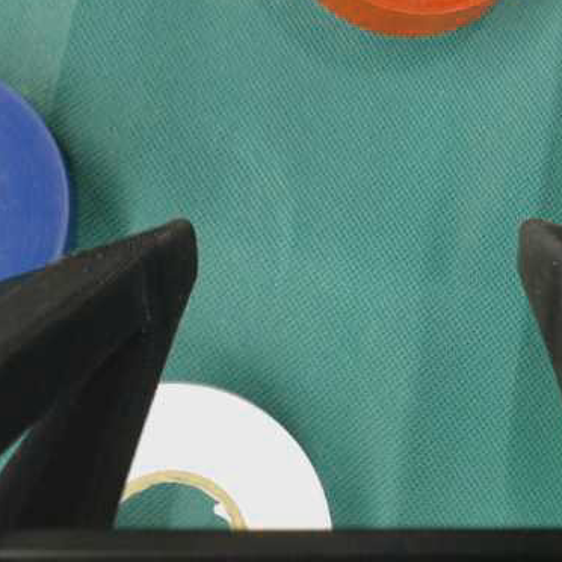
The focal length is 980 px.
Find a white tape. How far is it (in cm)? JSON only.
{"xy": [254, 458], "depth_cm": 22.9}
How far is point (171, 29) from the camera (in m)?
0.26
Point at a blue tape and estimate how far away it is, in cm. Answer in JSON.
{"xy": [11, 169], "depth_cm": 23.1}
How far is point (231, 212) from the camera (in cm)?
25.5
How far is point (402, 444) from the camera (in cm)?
25.2
